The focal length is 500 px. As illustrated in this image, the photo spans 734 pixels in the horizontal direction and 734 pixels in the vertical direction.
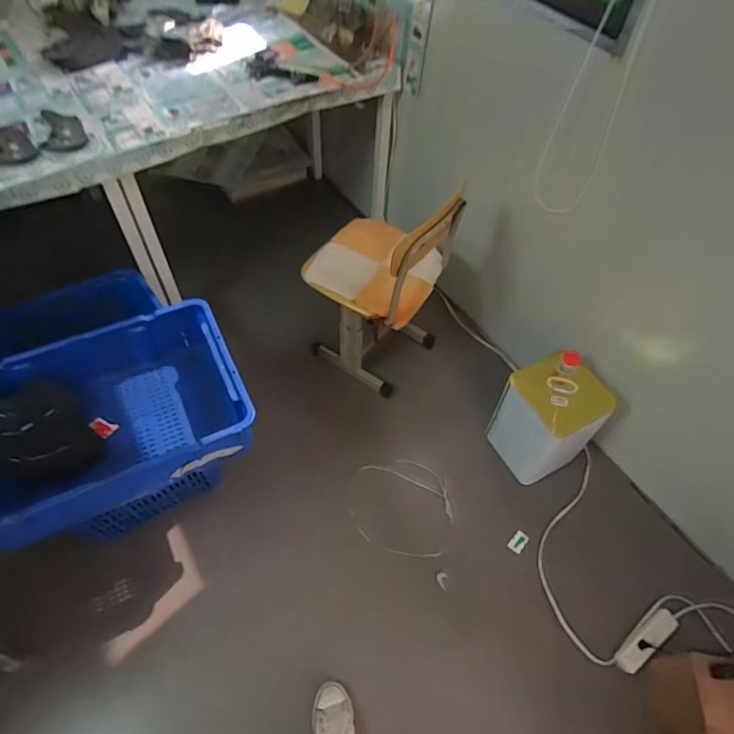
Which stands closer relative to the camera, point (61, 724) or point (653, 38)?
point (653, 38)

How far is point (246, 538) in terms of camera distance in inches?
82.68

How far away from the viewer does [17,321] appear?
1.592m

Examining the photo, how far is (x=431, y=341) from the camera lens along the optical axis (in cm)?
206.1

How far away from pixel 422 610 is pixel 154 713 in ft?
3.104

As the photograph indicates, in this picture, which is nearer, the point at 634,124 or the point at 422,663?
the point at 634,124

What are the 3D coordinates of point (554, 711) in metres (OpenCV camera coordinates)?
(0.591, 1.086, 1.581)

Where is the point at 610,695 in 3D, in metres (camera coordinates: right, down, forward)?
(0.706, 0.952, 1.450)

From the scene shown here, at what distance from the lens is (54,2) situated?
2.002 meters

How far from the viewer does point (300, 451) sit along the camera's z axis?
216.0 cm

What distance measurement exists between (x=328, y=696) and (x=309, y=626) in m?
0.721

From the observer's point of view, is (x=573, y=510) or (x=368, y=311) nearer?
(x=368, y=311)

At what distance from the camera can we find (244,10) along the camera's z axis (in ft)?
6.899

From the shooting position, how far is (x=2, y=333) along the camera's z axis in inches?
61.54

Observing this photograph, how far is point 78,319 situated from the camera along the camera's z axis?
5.567 feet

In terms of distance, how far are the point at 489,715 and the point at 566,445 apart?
37.88 inches

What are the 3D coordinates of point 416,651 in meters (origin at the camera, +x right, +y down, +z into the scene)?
(0.185, 1.065, 1.879)

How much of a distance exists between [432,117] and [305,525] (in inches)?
67.53

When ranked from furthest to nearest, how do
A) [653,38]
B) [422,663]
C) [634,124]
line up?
[422,663], [634,124], [653,38]

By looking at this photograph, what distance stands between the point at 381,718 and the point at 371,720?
41 mm

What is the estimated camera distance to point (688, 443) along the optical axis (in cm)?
157.7

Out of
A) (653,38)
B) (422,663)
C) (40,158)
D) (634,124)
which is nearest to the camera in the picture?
(653,38)

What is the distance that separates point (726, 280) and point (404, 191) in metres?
1.307
